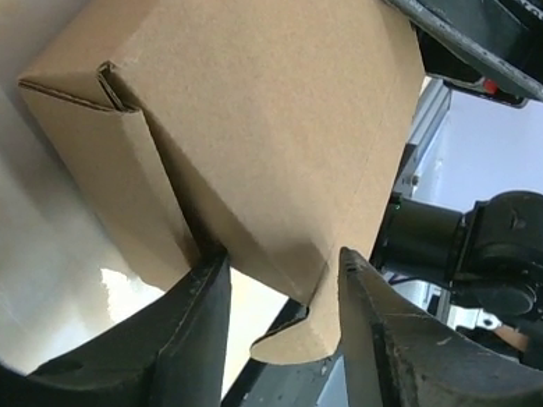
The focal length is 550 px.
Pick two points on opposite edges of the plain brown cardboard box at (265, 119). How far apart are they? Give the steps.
Real span: about 11.5 cm
Edge pixels: (130, 262), (378, 1)
Span in the image = sqrt((378 - 130)^2 + (262 - 1)^2) = 360 px
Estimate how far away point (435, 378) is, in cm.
6.4
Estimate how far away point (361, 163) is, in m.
0.172
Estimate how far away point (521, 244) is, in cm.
37.7
